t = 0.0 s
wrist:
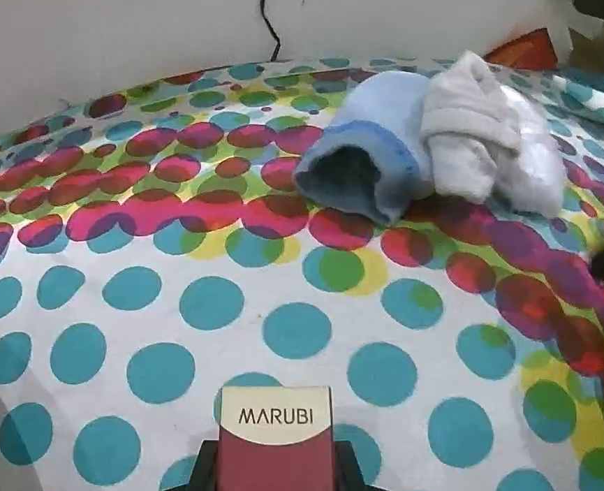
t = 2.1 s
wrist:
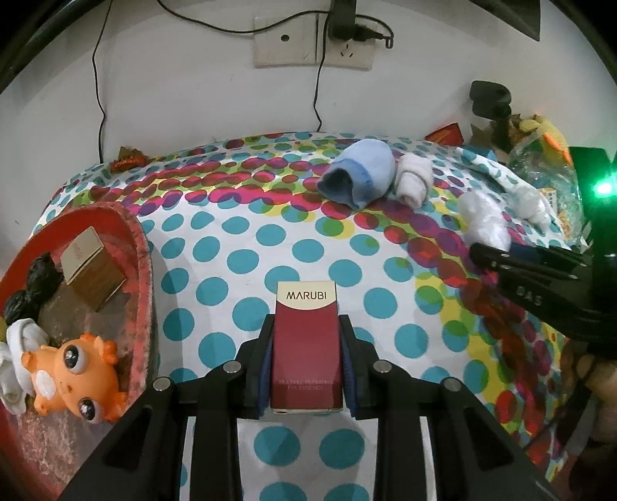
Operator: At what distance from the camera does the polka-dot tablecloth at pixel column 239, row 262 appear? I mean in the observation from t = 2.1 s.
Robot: I'd say 17.5 cm.
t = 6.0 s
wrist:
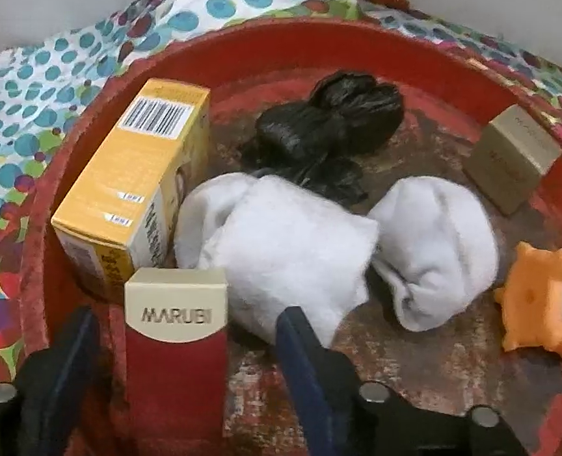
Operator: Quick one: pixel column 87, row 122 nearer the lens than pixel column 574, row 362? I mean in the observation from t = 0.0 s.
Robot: Nope.
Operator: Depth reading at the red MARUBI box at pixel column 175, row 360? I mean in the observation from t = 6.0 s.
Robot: It's about 10.3 cm away.
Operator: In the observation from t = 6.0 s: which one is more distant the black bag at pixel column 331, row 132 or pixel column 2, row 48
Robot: Pixel column 2, row 48, by depth.
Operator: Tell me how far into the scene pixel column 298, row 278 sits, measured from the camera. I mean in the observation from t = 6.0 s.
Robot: Maybe 12.8 cm.
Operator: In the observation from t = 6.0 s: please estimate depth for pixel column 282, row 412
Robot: Roughly 14.4 cm.
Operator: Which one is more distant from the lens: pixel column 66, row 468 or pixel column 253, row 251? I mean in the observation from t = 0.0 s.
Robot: I'd go with pixel column 253, row 251.
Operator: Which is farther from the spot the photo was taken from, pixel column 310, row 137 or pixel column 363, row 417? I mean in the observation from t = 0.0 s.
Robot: pixel column 310, row 137
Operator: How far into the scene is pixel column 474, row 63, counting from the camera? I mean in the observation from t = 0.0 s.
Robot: 17.9 cm or so.
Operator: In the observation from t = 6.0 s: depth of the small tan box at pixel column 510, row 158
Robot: Maybe 20.3 cm.
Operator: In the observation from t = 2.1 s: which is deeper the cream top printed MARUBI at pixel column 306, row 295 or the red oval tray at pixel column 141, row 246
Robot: The red oval tray, it's more distant.
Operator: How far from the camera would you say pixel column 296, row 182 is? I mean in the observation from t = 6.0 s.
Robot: Roughly 18.3 cm.
